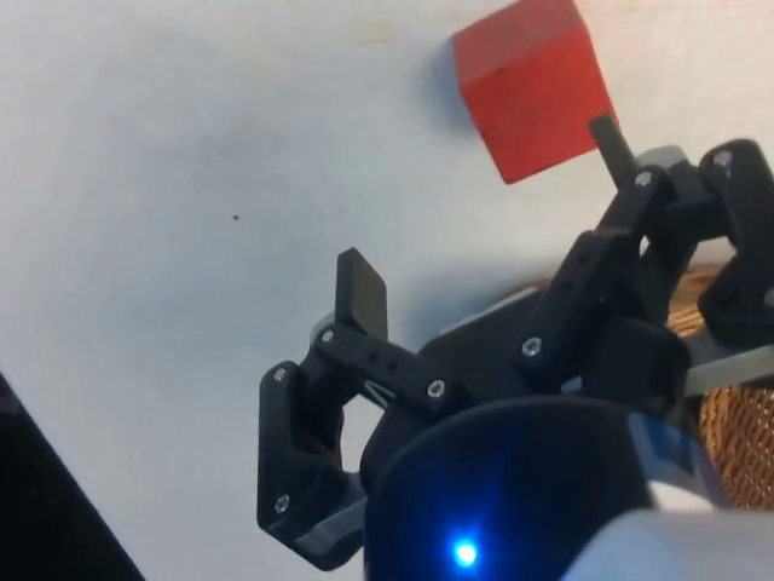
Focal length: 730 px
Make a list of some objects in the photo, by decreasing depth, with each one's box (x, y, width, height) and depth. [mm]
brown wicker basket: [669, 268, 105, 242], 443 mm
red cube: [454, 0, 160, 184], 270 mm

